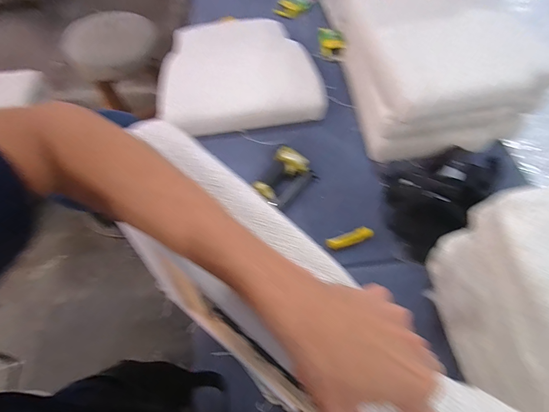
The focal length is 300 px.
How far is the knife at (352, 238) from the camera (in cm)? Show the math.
Edges: (327, 246), (372, 230)
Actual size across the line of sight ≈ 12.5 cm
Apparent size = √((372 - 327)² + (246 - 230)²) = 48 px
Depth = focal length · actual size / apparent size = 300 · 12.5 / 48 = 78.1 cm
